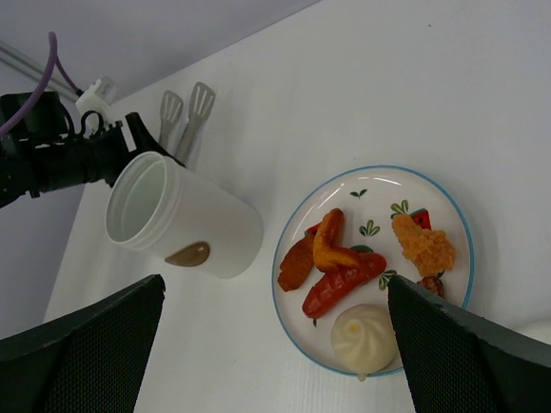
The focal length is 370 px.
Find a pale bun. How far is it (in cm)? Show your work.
Pixel: (364, 339)
Edges: (354, 307), (372, 373)
Apparent size = √((372 - 354)² + (373 - 307)²) = 68 px
Real size ≈ 5.6 cm
Depth = focal length · real size / apparent size = 370 · 5.6 / 68 = 30.5 cm
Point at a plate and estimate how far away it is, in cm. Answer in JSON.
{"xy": [378, 193], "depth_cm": 38.4}
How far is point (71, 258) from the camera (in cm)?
76.7
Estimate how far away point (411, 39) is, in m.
0.433
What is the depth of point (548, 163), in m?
0.308
